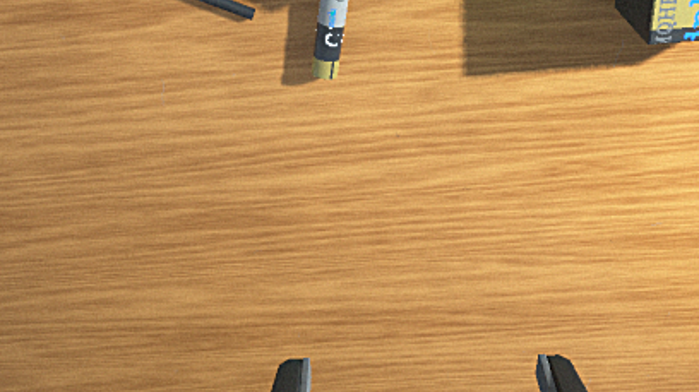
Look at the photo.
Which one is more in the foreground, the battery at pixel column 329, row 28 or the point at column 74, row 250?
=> The battery at pixel column 329, row 28
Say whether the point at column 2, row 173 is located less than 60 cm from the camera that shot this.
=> Yep
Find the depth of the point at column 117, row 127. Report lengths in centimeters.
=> 42.4 cm
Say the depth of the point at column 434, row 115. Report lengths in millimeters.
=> 410 mm
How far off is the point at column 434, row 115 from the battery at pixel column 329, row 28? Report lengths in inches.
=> 3.2 in
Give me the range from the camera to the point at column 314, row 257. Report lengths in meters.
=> 0.467 m
